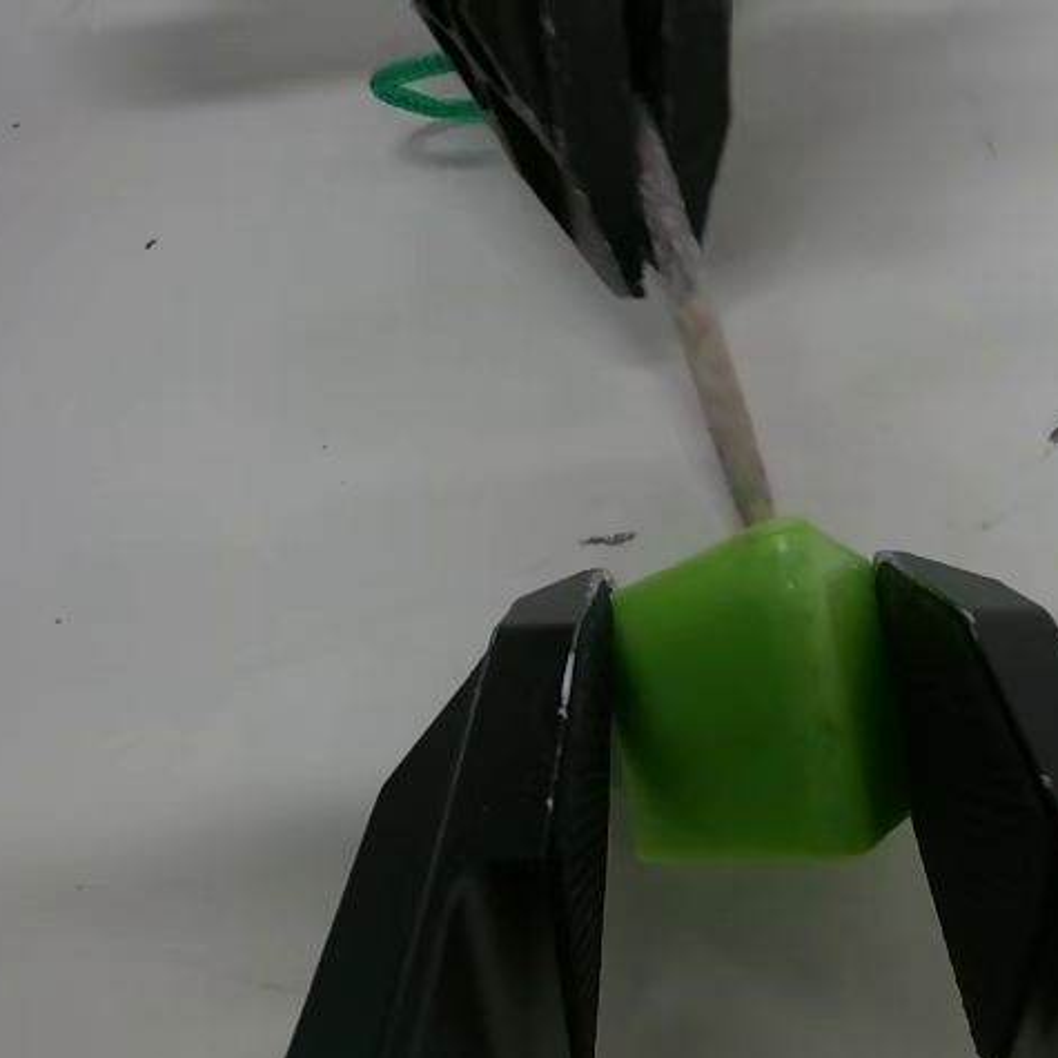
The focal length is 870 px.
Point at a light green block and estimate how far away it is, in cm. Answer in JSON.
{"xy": [751, 689], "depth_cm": 8.2}
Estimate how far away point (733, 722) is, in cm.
8.3
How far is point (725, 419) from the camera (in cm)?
10.8
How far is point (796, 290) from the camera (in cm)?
11.6
